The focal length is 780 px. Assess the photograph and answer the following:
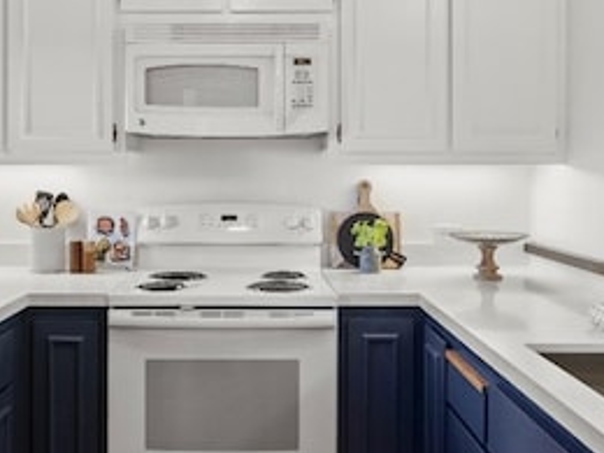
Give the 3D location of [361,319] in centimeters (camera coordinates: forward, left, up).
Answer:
(257, -19, -30)

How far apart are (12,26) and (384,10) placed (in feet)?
4.56

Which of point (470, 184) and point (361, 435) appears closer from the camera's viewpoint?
point (361, 435)

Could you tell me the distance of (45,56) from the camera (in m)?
2.83

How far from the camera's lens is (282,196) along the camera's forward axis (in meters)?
3.21

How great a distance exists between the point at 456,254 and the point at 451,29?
927mm

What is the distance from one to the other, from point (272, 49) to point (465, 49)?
2.39 ft

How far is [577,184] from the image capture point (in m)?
2.91

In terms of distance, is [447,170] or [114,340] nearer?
[114,340]

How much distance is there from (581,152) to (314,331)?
119cm

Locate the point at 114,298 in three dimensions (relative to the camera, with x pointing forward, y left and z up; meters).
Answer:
(2.49, 0.60, -0.23)

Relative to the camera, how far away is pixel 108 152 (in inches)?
113

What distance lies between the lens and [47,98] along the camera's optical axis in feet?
9.31

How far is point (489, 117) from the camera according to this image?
9.74 ft

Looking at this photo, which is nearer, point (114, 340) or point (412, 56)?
point (114, 340)

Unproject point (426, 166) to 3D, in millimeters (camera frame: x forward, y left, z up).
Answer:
(3180, -499, 248)

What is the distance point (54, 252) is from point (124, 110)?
0.64 meters

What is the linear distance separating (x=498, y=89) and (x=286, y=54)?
0.81 m

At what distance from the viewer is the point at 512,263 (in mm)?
3293

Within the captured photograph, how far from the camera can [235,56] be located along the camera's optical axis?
2.84 metres

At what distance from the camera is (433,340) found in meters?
2.41
